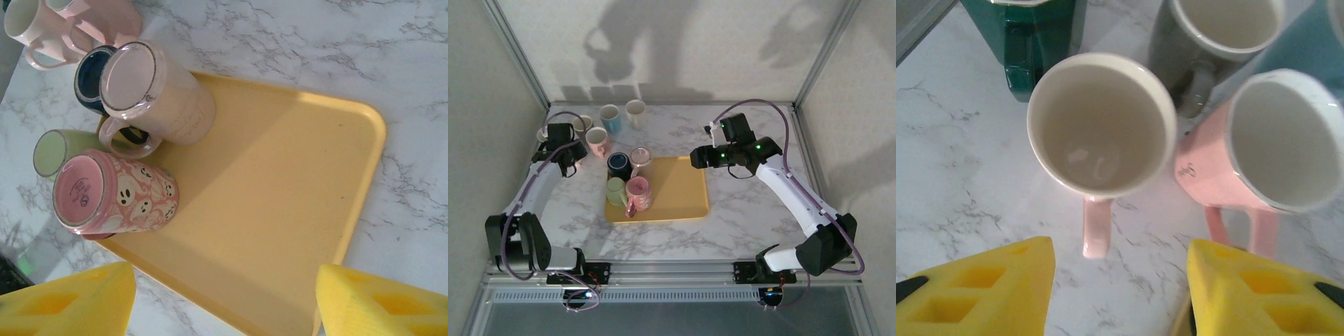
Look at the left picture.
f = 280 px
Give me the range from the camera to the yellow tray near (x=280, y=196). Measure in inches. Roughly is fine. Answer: About 12 inches from the camera.
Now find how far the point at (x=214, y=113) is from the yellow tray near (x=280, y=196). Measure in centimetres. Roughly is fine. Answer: approx 13 centimetres
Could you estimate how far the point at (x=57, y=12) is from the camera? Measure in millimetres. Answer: Depth: 356 millimetres.
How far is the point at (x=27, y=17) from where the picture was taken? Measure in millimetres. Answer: Looks like 416 millimetres.
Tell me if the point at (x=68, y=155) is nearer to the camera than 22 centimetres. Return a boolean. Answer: False
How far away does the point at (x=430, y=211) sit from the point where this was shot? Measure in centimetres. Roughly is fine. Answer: The point at (x=430, y=211) sits about 25 centimetres away.
